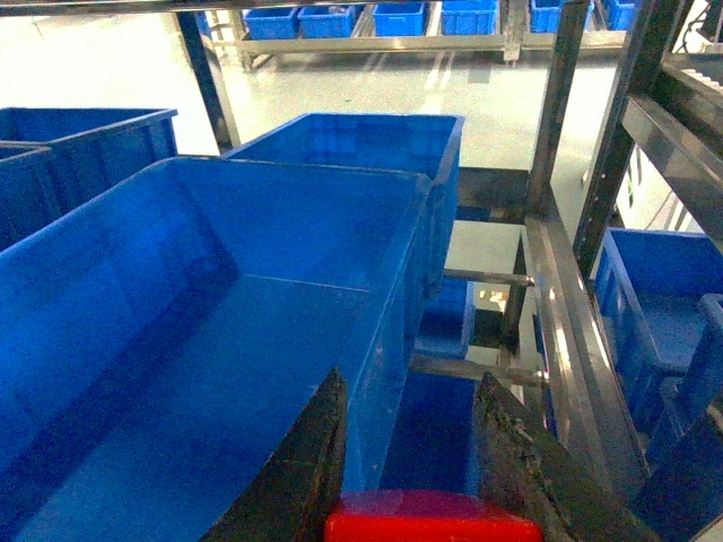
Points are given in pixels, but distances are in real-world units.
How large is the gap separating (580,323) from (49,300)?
0.560 meters

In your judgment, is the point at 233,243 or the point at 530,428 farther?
the point at 233,243

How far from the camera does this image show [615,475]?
374mm

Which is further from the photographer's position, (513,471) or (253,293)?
(253,293)

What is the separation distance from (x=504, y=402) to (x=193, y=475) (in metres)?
0.369

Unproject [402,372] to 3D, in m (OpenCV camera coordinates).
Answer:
(0.029, 0.076, 0.381)

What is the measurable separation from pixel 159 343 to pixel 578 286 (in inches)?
20.86

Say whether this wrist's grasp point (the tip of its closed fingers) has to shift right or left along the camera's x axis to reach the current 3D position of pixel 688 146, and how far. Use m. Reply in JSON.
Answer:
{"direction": "right", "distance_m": 0.353}

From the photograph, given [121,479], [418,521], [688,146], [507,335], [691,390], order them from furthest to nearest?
[507,335] → [691,390] → [688,146] → [121,479] → [418,521]

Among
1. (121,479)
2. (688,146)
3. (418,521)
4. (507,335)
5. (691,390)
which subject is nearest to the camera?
(418,521)

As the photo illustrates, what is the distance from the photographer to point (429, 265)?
1.671 feet

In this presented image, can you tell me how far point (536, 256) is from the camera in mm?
714

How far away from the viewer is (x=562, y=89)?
2.539ft

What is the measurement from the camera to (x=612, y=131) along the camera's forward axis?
0.755m

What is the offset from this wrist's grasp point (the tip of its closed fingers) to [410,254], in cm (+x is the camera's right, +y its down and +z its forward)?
(2.6, -4.6, 27.6)

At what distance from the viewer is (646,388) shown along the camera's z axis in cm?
78.3

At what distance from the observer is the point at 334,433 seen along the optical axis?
7.9cm

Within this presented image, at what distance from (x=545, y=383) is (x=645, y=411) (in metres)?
0.376

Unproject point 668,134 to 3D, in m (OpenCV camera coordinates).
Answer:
(0.368, -0.181, 0.550)

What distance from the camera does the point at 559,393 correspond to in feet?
1.618

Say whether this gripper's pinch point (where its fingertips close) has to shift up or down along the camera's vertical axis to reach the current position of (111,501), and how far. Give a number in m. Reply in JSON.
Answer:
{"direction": "down", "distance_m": 0.155}

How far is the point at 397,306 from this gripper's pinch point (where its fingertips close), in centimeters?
23.7

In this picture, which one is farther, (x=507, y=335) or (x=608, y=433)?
(x=507, y=335)

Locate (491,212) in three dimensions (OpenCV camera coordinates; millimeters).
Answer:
(251, -141, 917)

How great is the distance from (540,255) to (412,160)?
34.9cm

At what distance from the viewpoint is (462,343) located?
105.4 cm

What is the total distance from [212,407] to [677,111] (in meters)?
0.725
